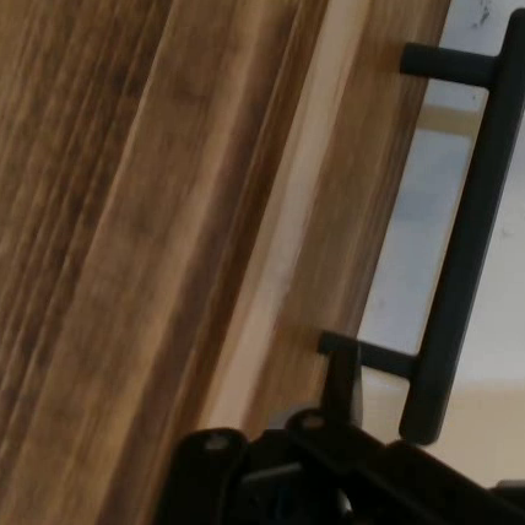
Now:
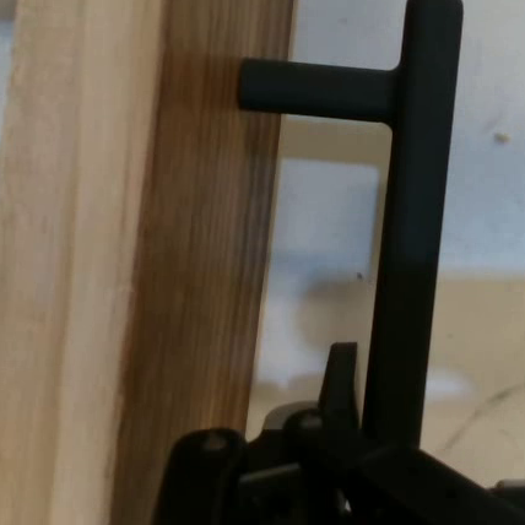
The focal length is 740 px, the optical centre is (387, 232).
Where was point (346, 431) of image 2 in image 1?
on the gripper
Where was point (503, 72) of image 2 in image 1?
out of view
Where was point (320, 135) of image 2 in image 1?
out of view
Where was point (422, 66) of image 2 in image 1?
moved
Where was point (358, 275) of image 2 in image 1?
out of view
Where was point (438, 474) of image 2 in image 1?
on the gripper
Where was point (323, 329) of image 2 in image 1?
out of view
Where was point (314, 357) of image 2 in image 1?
out of view
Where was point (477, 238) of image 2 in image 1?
out of view
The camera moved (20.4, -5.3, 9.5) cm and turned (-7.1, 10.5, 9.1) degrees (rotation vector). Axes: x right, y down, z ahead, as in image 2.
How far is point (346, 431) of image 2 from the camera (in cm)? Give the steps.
In image 1: it moves with the camera, so can't triangulate
Depth: about 12.2 cm
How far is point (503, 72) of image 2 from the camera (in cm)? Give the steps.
In image 1: out of view, so can't triangulate
Depth: about 25.4 cm
